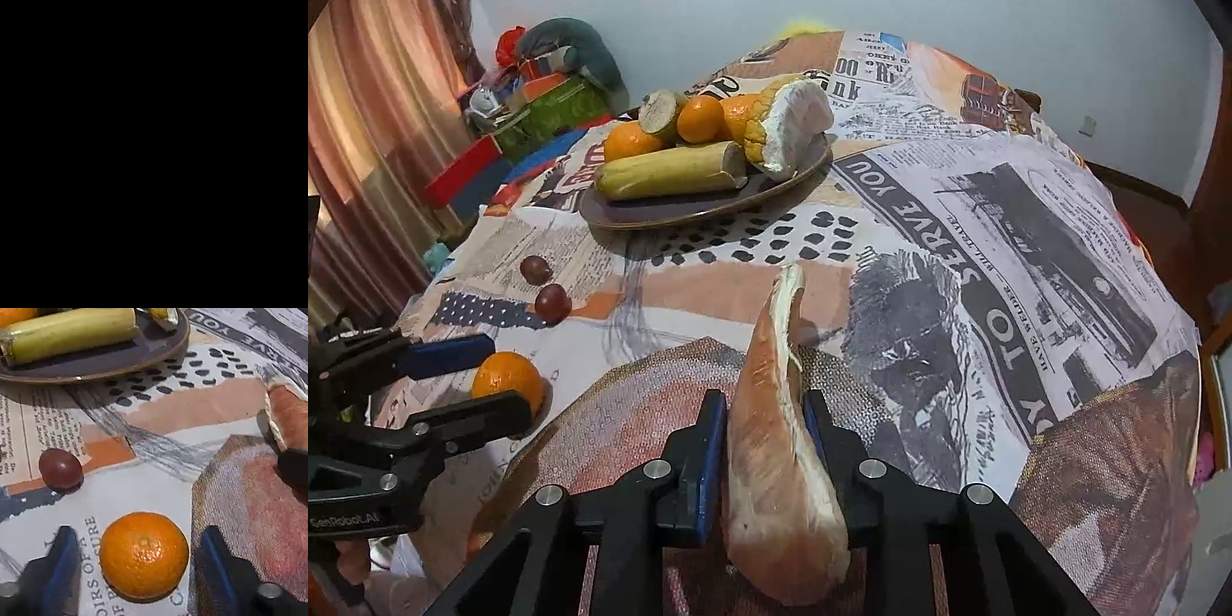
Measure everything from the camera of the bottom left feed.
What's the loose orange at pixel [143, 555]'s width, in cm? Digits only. 3.6
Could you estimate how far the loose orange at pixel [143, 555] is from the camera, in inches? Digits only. 4.2
